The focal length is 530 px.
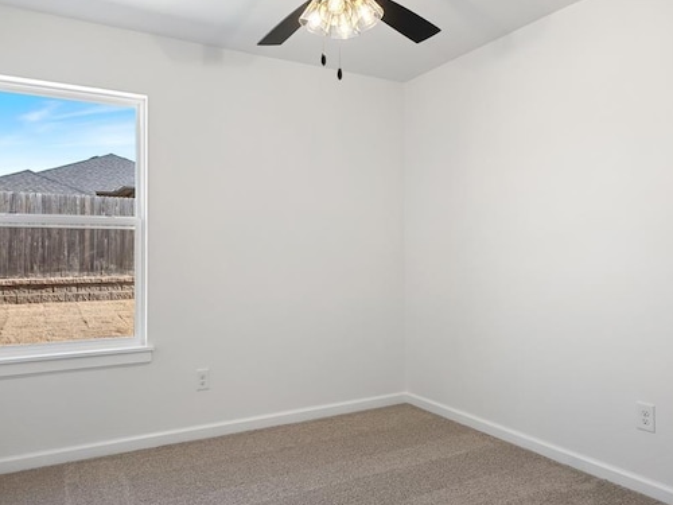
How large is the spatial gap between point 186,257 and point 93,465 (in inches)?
49.2

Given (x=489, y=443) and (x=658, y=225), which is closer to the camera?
(x=658, y=225)

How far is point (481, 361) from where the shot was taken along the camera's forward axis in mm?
3414

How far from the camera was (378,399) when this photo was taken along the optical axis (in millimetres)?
3923

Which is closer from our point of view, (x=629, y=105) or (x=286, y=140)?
(x=629, y=105)

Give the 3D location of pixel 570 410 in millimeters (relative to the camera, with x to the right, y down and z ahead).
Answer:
(1252, 845, 2868)

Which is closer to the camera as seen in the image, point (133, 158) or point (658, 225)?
point (658, 225)

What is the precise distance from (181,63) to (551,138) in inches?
87.6

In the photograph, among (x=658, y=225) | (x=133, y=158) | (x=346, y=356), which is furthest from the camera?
(x=346, y=356)

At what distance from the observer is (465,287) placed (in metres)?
3.53

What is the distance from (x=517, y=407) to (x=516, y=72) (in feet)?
6.55

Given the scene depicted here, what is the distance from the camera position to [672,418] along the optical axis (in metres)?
2.43

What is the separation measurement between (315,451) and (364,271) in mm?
1356

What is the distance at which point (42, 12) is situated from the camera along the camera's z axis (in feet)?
9.18

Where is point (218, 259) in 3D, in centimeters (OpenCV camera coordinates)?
(-75, 4, 333)

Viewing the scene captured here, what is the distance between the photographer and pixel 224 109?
334 cm

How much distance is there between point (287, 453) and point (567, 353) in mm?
1651

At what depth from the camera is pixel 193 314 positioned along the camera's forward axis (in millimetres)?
3243

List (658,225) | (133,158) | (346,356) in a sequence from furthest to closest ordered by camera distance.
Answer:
(346,356)
(133,158)
(658,225)

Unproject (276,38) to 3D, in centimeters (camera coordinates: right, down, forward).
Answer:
(-27, -95, 232)

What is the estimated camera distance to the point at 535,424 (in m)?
3.06

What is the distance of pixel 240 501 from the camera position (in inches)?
96.0

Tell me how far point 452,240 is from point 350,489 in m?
1.78
